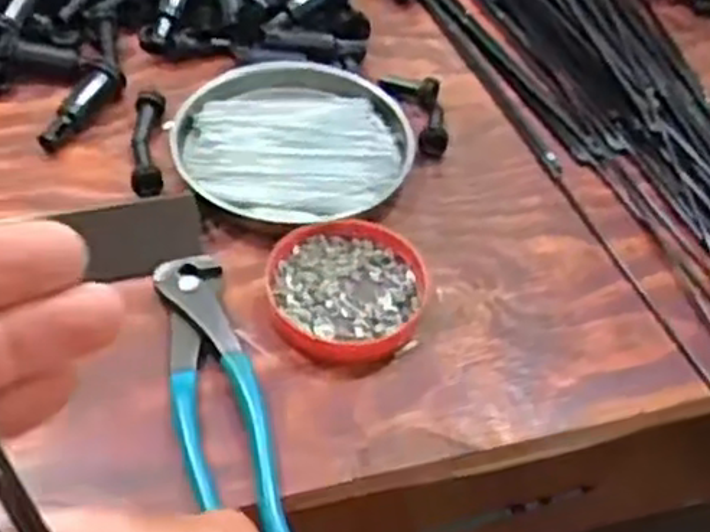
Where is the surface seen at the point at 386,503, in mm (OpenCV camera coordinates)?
(41, 318, 1254)

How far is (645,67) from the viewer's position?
0.61m

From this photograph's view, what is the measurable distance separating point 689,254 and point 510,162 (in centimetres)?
11.8

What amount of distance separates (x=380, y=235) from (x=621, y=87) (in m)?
0.21

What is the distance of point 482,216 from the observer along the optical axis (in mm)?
543

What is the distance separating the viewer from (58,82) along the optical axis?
0.59 metres

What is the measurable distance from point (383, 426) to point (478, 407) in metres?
0.05

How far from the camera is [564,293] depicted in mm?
505

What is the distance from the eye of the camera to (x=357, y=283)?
0.49 metres

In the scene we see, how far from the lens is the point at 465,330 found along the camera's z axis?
48.1cm

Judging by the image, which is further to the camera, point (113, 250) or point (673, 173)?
point (673, 173)

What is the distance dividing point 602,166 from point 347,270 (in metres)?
0.19

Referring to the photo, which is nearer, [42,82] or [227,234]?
[227,234]

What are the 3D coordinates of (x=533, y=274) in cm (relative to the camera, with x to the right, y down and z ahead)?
(9.6, 0.5, 51.3)

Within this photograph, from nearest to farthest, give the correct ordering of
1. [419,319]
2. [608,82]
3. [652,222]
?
[419,319] → [652,222] → [608,82]

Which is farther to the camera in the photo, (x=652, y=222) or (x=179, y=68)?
(x=179, y=68)

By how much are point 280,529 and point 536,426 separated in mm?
143

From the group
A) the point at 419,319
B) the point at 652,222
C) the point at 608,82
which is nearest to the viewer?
the point at 419,319

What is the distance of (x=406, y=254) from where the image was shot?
0.50 m

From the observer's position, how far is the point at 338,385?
1.480ft

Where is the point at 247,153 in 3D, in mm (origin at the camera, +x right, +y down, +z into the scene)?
(-62, -65, 549)

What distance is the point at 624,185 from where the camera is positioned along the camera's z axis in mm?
575

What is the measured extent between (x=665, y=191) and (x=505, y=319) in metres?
0.14
